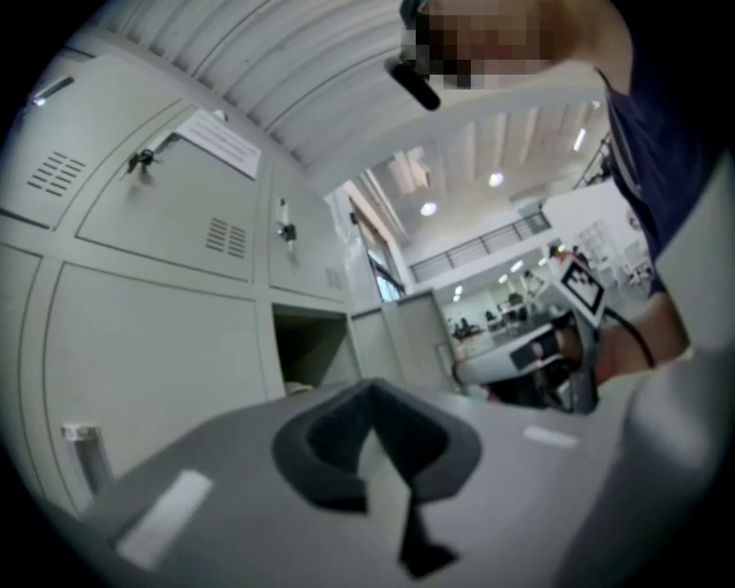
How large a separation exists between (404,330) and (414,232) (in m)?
6.310

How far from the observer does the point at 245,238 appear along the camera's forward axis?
26.3 centimetres

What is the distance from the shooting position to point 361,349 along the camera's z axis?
1.532 ft

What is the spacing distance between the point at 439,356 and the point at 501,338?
5285mm

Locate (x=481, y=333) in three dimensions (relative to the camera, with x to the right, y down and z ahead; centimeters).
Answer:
(383.0, 136.0, 519.8)

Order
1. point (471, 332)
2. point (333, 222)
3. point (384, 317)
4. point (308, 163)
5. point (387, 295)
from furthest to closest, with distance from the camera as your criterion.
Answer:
point (471, 332) > point (387, 295) > point (308, 163) > point (333, 222) > point (384, 317)

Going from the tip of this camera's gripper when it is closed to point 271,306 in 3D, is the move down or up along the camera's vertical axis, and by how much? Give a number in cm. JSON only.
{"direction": "up", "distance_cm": 3.2}

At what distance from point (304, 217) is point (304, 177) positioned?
1255mm

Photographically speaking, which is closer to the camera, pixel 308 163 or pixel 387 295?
pixel 308 163

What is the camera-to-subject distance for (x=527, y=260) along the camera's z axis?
4724 mm

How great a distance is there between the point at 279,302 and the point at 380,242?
5219 mm

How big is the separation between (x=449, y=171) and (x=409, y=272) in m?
3.586

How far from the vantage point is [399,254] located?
553.3 cm

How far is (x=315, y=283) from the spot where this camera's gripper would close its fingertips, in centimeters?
33.5

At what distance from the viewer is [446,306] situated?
239.98 inches

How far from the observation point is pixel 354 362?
506mm

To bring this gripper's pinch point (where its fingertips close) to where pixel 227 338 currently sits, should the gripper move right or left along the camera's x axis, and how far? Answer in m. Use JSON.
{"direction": "left", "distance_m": 0.192}

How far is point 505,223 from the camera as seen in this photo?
4696 millimetres

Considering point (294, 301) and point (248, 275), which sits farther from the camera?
point (294, 301)

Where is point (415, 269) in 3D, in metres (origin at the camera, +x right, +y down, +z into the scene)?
(1.618, -0.857, 5.909)

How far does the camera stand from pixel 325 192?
1.454 m

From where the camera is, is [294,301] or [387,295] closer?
[294,301]

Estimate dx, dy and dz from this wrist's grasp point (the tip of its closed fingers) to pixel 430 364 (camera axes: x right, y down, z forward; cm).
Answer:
(15.1, 13.2, 30.9)

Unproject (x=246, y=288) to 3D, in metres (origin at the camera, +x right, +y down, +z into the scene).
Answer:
(-0.192, -0.008, 0.237)

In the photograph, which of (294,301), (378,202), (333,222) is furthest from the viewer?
(378,202)

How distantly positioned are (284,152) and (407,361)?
1.756m

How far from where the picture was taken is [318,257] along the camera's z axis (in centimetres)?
45.8
